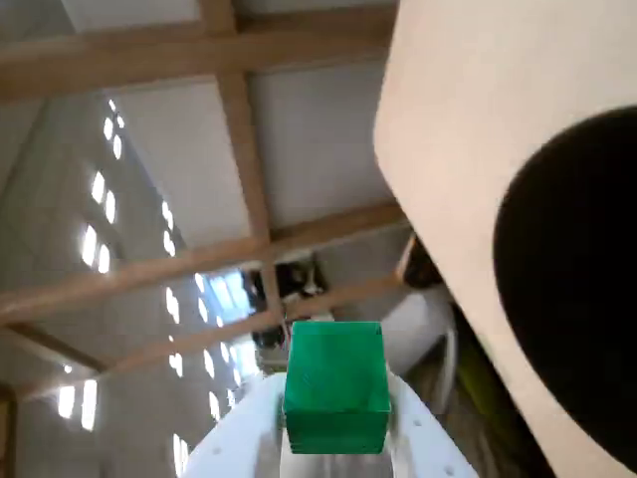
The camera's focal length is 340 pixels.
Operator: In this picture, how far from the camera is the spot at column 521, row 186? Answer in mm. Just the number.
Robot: 130
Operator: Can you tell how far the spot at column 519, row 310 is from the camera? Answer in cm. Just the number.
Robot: 15.0
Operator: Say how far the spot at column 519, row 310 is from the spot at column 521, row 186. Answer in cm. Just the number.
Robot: 5.4
